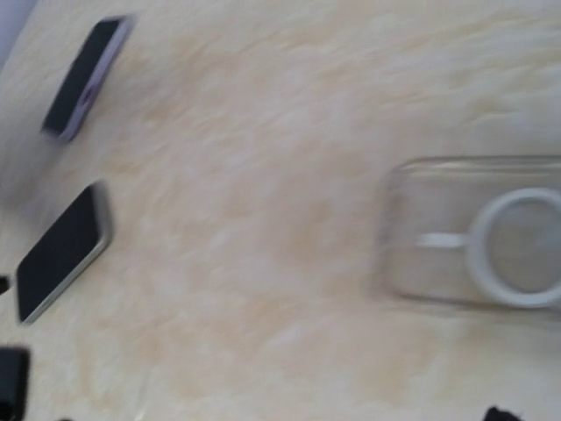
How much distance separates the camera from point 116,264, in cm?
34.2

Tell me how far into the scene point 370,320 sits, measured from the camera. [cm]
22.0

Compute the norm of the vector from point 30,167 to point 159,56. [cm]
22.4

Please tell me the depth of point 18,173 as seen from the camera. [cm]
50.6

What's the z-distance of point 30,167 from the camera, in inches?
19.4

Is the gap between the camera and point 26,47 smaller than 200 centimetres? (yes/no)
Yes

